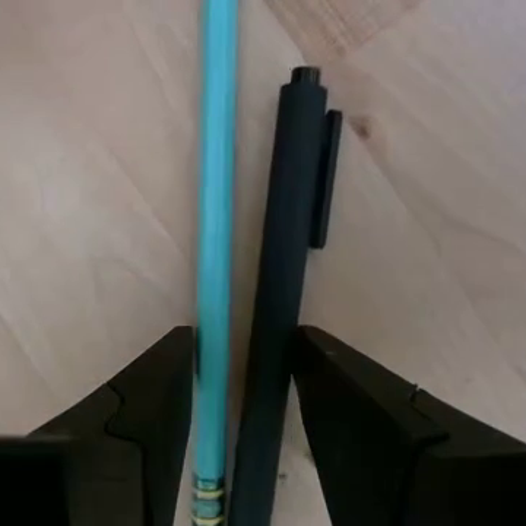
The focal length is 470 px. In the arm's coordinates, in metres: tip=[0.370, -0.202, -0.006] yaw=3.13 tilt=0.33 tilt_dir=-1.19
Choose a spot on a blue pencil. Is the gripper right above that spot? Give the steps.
Blue pencil: pixel (221, 43)
Going straight down, the gripper lands at: (245, 350)
Gap right in the image ≈ -0.005 m
Gap up in the image ≈ 0.066 m
Image right, in the arm's axes = (cos(yaw), sin(yaw)) = (cos(3.13), sin(3.13)) = (-1.000, 0.012)
Image up, in the arm's axes = (-sin(yaw), cos(yaw)) = (-0.012, -1.000)
Move = gap right · image right + gap up · image up = -0.005 · (-1.000, 0.012) + 0.066 · (-0.012, -1.000) = (0.004, -0.066) m
Target = tip + move = (0.370, -0.202) + (0.004, -0.066) = (0.374, -0.268) m
Distance to move = √(0.004² + (-0.066)²) = 0.066 m
Lined up (within 0.02 m)? 0.066 ≥ 0.02, so no
